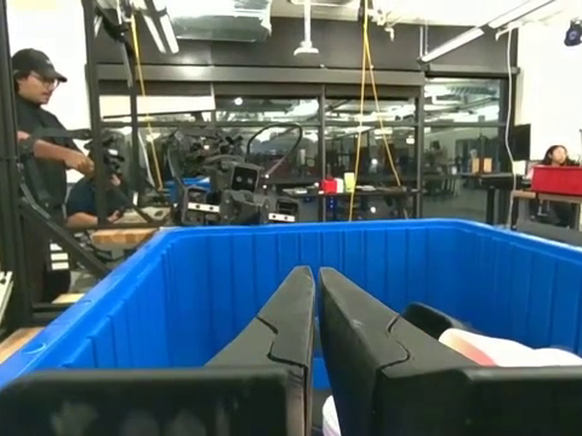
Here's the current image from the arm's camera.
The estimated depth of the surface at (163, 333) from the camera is 449 mm.
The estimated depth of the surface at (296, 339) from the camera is 67 mm.
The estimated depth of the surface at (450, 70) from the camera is 5396 mm.
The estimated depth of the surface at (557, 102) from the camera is 4990 mm.
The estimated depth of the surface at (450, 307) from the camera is 574 mm.
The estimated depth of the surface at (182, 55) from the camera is 4988 mm.
